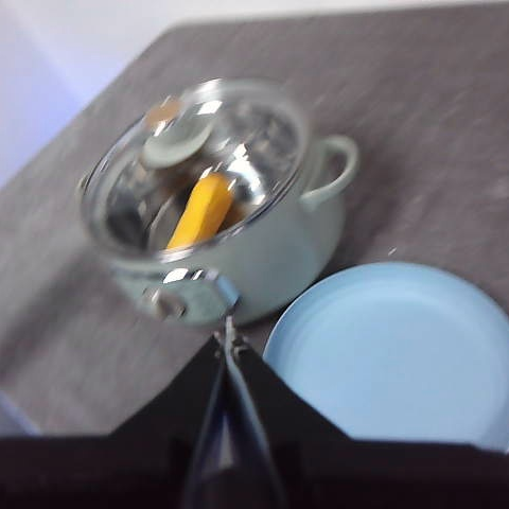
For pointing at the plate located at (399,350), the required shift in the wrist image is down.
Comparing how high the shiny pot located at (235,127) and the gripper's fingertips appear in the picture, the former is higher.
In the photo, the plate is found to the right of the gripper.
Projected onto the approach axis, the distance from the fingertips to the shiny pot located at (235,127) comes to 16.0 inches.
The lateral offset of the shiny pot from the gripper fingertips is 0.4 inches right.
